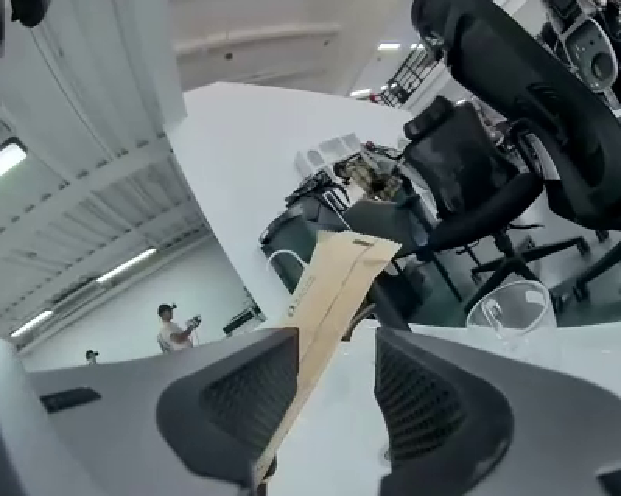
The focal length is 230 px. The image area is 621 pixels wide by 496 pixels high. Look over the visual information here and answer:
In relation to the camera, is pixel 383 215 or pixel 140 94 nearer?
pixel 383 215

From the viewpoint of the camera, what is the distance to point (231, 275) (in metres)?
4.587

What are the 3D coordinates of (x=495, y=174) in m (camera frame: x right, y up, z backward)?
(0.938, 0.348, -0.944)

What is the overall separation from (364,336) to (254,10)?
610.1 cm

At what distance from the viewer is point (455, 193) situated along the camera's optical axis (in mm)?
1129

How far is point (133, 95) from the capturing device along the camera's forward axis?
147.0cm

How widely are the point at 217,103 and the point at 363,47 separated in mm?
4698

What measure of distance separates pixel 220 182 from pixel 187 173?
286 millimetres

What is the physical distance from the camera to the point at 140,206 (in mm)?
3004

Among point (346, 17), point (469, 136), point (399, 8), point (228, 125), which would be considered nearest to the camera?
point (469, 136)

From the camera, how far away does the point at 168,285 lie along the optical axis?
4.356 metres

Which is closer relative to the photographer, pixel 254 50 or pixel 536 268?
pixel 536 268

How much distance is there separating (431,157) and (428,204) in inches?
11.39

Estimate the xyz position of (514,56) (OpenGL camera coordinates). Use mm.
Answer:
(458, 420, -307)

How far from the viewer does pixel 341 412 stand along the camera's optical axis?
0.361 m

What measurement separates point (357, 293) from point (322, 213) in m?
1.365

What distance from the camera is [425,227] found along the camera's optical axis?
107.9cm

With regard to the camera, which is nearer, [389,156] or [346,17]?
[389,156]

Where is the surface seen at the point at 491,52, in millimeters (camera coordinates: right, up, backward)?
(440, 471, -356)

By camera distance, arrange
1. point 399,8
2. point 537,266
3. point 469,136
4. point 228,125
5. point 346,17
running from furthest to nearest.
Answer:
point 346,17, point 399,8, point 228,125, point 469,136, point 537,266

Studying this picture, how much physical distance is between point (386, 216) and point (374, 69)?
21.118ft

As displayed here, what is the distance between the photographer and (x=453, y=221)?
97.5 cm

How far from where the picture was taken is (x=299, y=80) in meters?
5.666
